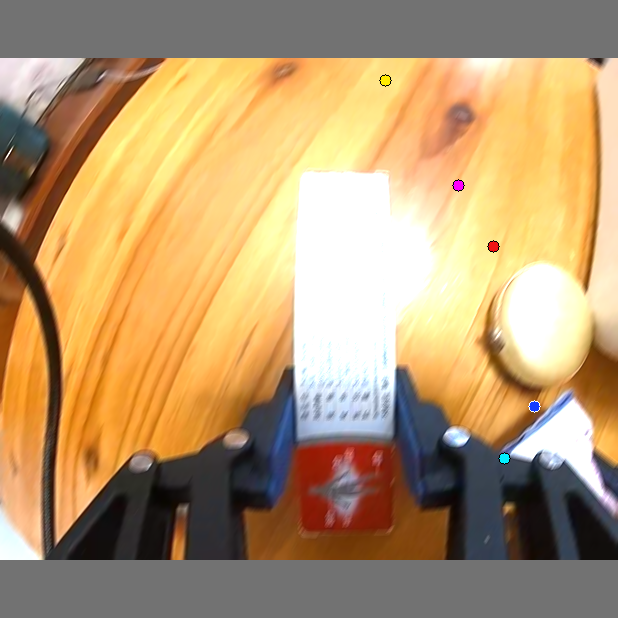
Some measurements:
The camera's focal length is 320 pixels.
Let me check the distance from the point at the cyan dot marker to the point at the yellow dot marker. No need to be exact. 20 centimetres.
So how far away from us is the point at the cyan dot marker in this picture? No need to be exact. 7 centimetres.
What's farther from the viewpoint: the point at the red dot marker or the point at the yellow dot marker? The point at the yellow dot marker.
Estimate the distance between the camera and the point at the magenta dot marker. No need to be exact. 14 centimetres.
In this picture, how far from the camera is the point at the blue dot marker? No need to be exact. 12 centimetres.
